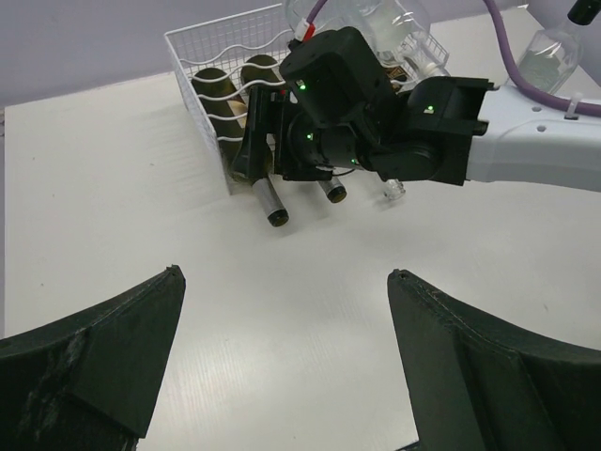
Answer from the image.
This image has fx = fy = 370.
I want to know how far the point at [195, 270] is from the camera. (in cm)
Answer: about 53 centimeters
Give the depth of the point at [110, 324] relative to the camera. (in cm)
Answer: about 9 centimeters
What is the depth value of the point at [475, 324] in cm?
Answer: about 9 centimeters
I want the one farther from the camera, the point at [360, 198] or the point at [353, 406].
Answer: the point at [360, 198]
